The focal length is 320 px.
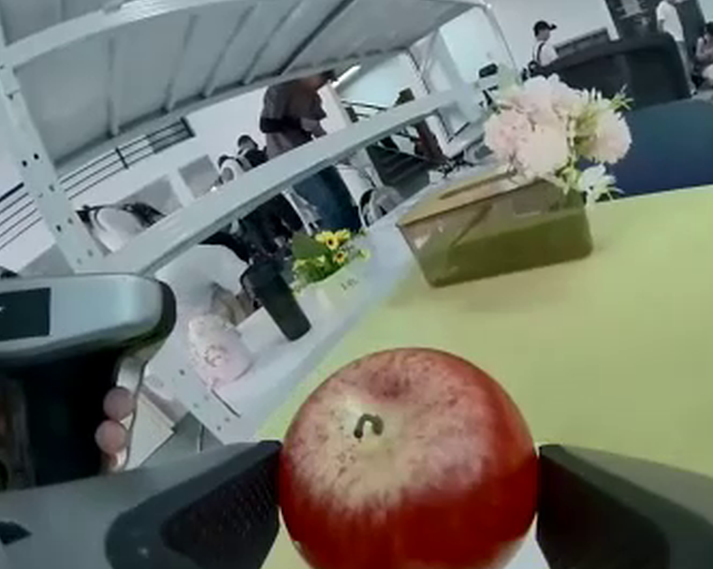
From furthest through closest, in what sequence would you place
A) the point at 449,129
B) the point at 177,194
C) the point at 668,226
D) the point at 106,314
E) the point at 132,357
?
the point at 177,194 > the point at 449,129 > the point at 668,226 > the point at 132,357 > the point at 106,314

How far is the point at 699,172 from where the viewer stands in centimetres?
38.4

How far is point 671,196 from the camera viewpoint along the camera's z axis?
289 millimetres

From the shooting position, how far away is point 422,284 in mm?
456

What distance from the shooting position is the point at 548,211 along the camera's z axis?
289 millimetres

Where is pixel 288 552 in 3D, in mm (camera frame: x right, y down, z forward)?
(-54, 190, 195)

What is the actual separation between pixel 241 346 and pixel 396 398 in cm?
75.1

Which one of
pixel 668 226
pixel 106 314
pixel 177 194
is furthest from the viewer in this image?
pixel 177 194

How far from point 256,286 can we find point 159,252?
0.245m

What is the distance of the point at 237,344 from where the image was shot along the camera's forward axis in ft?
2.467

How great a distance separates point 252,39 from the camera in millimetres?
893

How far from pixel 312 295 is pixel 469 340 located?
0.582 metres

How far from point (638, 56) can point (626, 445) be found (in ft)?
3.312

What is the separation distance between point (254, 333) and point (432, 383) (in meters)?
0.967

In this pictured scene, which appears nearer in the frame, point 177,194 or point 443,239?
point 443,239

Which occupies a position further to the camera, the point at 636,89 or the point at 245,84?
the point at 245,84

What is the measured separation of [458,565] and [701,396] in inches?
7.47

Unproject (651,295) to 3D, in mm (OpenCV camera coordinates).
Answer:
(240, 8, 204)

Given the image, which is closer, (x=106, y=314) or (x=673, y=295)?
(x=106, y=314)

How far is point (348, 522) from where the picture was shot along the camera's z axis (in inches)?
2.42

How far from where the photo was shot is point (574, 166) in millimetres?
229

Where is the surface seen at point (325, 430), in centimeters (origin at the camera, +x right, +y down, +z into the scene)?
(-0.8, 3.5, 7.6)

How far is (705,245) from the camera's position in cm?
20.1
